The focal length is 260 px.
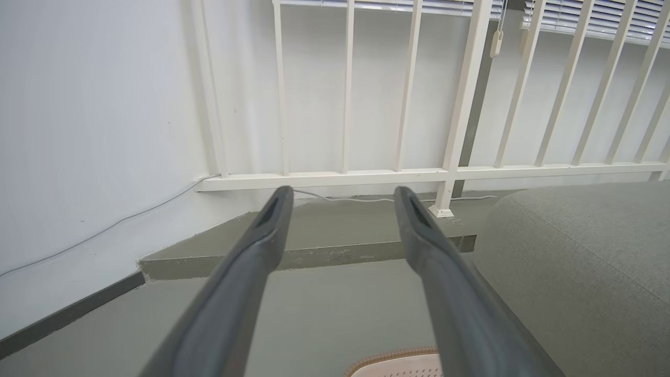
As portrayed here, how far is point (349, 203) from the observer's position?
3.294ft

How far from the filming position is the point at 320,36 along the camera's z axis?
867 millimetres

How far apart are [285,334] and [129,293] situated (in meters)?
0.450

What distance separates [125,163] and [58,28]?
0.948ft

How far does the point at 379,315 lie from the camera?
2.075ft

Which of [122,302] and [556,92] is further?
[556,92]

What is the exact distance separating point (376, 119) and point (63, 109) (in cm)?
88.6

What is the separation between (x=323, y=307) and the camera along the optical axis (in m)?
0.649

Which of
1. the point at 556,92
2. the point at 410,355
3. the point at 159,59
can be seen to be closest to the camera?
the point at 410,355

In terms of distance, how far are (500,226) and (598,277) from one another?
207mm

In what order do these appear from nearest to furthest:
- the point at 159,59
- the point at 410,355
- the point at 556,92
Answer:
the point at 410,355
the point at 159,59
the point at 556,92

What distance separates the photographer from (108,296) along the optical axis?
2.070ft

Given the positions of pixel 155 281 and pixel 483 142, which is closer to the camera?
pixel 155 281

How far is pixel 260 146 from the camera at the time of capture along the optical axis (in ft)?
2.969

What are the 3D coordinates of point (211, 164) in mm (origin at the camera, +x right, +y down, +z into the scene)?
(-365, -49, 767)

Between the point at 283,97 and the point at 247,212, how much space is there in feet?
1.502

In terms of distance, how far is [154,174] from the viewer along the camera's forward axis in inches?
25.53

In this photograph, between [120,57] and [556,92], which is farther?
[556,92]

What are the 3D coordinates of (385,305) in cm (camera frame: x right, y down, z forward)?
(13.7, 32.6, 65.8)

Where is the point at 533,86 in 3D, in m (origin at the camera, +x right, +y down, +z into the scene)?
(0.744, -0.349, 0.911)

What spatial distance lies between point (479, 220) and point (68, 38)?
119.6 cm

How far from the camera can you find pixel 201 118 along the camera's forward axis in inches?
27.77

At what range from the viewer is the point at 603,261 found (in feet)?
1.243
